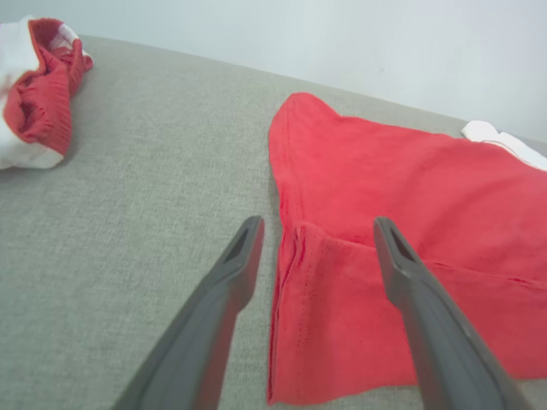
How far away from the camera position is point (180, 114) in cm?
25.4

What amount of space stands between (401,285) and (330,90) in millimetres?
347

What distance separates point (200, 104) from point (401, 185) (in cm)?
19.8

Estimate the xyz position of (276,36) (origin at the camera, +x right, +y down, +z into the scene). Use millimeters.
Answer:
(6, -318, 530)

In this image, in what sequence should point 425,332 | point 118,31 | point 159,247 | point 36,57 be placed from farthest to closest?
point 118,31 > point 36,57 > point 159,247 > point 425,332

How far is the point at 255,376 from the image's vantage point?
0.416ft

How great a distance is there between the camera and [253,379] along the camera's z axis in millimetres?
126

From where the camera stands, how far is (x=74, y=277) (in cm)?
14.6

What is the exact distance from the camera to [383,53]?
53.4 cm

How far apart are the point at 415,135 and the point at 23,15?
0.703 metres

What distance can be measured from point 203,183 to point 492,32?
2.143ft

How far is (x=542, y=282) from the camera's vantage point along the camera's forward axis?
174 mm

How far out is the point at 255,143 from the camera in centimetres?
23.7

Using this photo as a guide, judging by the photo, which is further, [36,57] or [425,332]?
[36,57]

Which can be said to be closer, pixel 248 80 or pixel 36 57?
pixel 36 57

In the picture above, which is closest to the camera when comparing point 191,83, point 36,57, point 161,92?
point 36,57

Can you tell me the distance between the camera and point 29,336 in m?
0.128

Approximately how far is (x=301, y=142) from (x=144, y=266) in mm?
156

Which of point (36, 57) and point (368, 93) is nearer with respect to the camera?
point (36, 57)

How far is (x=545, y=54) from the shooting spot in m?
0.503

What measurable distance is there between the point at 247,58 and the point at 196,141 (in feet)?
1.339

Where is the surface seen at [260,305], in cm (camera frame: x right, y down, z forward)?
(-0.7, 5.4, 14.7)

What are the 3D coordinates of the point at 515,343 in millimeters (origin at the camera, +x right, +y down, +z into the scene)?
(153, 88, 148)
